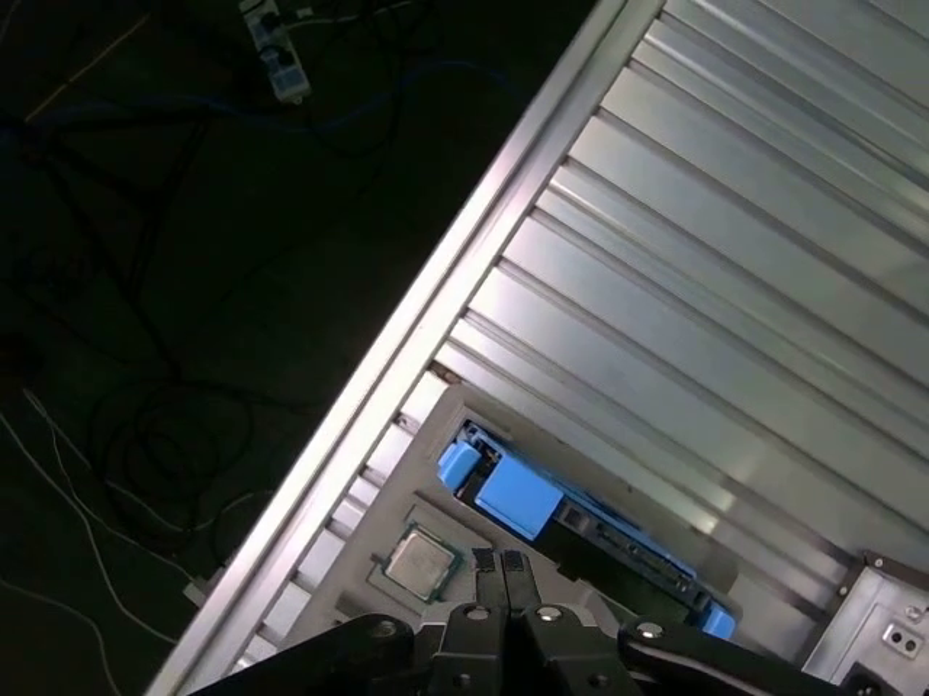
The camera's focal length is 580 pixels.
Prompt: At what distance from the camera does the processor chip appear, in centimetres? Just the number.
Response: 34.3

Prompt: In the real world, how wide is the processor chip, in centimetres? Just the number.
Response: 3.6

